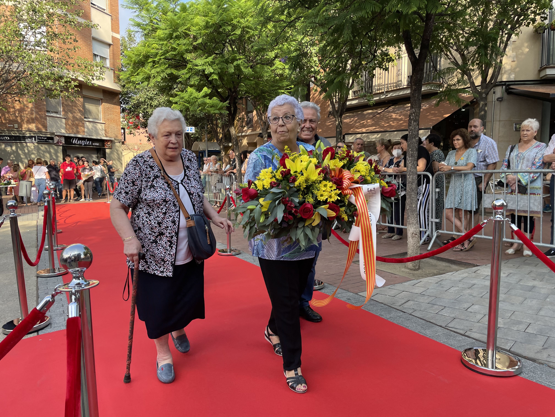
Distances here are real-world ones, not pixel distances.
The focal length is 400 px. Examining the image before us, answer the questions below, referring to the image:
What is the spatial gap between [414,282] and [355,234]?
2.84 metres

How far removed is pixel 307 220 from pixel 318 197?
0.53 ft

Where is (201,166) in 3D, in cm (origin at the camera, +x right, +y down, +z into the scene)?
(-597, -328, 3123)

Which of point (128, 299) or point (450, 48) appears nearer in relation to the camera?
point (128, 299)

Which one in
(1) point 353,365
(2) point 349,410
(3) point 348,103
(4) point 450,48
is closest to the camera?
(2) point 349,410

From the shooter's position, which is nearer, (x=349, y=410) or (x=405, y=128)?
(x=349, y=410)

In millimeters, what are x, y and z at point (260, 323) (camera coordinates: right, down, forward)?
(-175, 1161, 4051)

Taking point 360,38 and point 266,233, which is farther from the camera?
point 360,38

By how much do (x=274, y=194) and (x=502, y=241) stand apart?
206 centimetres

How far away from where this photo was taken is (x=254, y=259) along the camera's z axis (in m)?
6.77

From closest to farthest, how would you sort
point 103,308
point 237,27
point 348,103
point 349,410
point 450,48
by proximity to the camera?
point 349,410 → point 103,308 → point 450,48 → point 237,27 → point 348,103

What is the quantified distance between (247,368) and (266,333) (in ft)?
1.50

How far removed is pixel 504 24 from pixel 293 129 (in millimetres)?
5896

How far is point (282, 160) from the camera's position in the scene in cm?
257

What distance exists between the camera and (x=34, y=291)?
5.34 metres

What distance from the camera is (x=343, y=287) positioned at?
201 inches

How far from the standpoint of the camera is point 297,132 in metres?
3.05

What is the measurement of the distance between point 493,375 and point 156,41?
569 inches

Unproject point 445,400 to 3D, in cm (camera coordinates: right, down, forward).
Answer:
(113, 129, 269)

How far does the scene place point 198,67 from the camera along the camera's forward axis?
13461mm

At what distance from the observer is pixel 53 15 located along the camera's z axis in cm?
1672

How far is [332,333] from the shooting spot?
12.4 ft

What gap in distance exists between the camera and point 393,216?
7840mm
